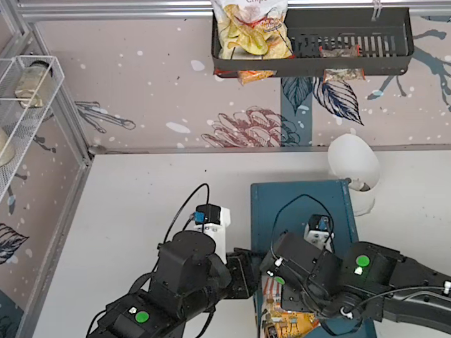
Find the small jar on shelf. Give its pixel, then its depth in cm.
(29, 92), 84.3 cm
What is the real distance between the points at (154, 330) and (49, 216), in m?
0.756
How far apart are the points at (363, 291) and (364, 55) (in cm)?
59.2
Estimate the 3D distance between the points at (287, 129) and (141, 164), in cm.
40.6
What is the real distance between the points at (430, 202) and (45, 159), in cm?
94.6
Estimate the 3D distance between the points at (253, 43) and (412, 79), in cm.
47.7
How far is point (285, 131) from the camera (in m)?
1.247
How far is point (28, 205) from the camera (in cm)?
102.6
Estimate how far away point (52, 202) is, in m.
1.131
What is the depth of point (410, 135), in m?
1.249
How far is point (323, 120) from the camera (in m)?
1.222
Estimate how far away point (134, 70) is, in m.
1.092
